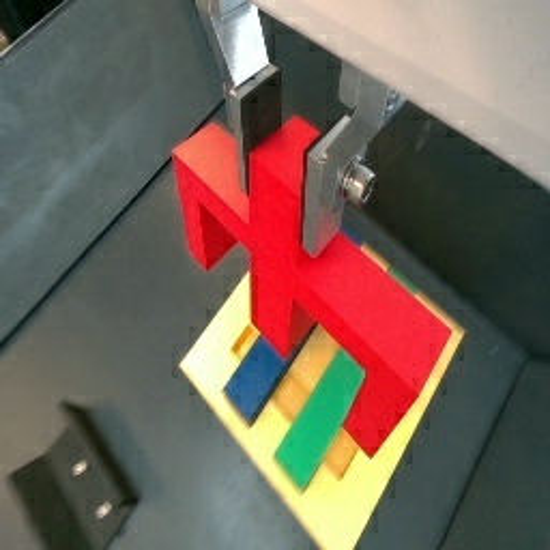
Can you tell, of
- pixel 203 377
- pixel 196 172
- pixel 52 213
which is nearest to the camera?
pixel 196 172

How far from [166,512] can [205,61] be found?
0.510 metres

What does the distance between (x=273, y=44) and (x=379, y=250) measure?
0.261m

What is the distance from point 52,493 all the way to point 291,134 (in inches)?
16.86

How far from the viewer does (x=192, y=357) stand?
1.278 feet

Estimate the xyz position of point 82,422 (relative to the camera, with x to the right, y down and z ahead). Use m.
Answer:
(-0.223, 0.133, 0.398)

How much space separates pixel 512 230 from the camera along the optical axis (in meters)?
0.353

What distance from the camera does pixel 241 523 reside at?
379 millimetres

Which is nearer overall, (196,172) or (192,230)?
(196,172)

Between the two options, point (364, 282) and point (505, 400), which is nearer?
point (364, 282)

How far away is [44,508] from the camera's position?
1.230ft

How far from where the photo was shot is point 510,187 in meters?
0.335

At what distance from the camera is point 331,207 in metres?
0.126

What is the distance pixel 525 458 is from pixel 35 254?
636 millimetres

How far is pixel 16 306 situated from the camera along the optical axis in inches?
18.40

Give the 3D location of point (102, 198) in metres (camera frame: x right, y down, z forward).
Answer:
(-0.254, -0.087, 0.508)

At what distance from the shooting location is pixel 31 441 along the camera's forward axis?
42.4 centimetres

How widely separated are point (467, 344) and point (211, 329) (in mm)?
322

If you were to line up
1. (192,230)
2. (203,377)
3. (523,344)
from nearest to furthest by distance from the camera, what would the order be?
(192,230) → (203,377) → (523,344)

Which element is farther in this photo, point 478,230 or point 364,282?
point 478,230

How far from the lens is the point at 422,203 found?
16.58 inches

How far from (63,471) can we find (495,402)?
52.6 cm

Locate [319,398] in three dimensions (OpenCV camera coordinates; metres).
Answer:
(0.050, 0.094, 0.338)
